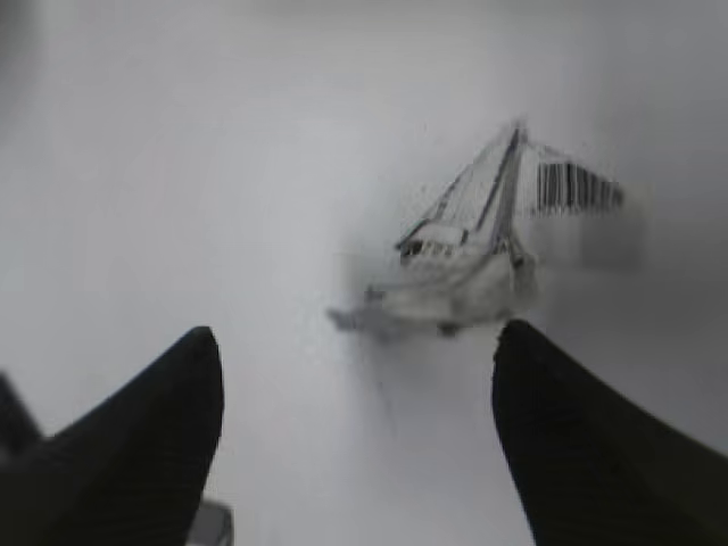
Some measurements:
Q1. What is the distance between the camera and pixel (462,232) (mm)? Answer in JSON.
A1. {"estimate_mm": 159}

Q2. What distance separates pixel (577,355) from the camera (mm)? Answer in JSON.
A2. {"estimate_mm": 156}

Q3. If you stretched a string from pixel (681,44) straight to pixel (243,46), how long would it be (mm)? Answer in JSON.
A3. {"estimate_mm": 120}

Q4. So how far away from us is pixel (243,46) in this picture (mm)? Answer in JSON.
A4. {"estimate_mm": 165}

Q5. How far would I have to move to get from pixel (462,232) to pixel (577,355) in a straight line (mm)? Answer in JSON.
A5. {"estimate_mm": 47}

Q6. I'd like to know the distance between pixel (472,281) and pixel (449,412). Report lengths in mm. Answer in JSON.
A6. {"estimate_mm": 39}

